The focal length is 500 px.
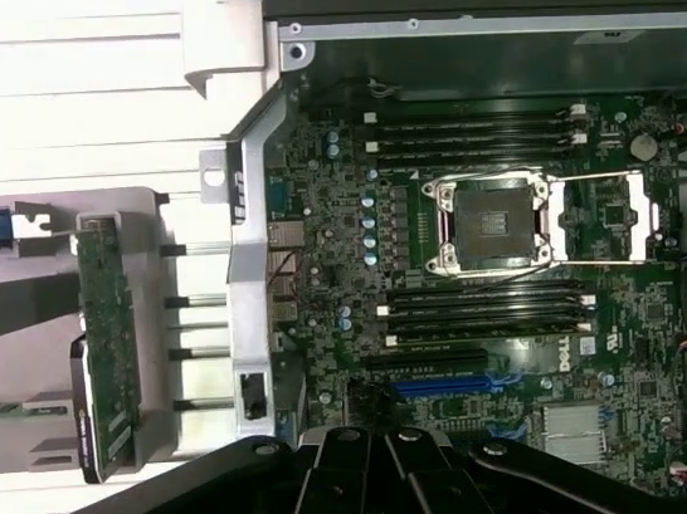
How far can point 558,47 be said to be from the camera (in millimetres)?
242

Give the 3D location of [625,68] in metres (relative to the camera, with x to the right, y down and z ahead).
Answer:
(0.174, -0.116, 0.299)

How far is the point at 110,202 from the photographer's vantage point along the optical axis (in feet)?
1.211

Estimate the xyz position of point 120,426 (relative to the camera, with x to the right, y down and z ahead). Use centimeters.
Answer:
(-14.9, 11.3, 33.0)

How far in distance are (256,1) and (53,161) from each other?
25.3 centimetres

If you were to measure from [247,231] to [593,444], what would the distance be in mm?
310

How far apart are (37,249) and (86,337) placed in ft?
0.319

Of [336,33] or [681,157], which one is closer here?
[336,33]

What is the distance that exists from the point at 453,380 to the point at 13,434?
334 millimetres

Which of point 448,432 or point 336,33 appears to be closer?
point 336,33

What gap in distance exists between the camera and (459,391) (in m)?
0.365

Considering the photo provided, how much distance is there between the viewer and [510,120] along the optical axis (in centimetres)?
35.5

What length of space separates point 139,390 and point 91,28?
273 mm

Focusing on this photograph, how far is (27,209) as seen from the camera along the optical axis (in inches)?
13.34

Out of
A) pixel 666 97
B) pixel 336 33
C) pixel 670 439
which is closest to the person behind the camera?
pixel 336 33

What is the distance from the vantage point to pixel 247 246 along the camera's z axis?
223 mm

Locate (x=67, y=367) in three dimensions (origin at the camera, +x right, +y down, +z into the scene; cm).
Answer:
(-20.9, 8.4, 37.4)

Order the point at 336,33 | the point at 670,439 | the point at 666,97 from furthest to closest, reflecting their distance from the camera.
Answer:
the point at 670,439
the point at 666,97
the point at 336,33

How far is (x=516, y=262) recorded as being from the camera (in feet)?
1.187

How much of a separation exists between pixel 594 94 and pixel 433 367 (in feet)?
0.762

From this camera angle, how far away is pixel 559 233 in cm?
35.2

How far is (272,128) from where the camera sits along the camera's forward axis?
223mm
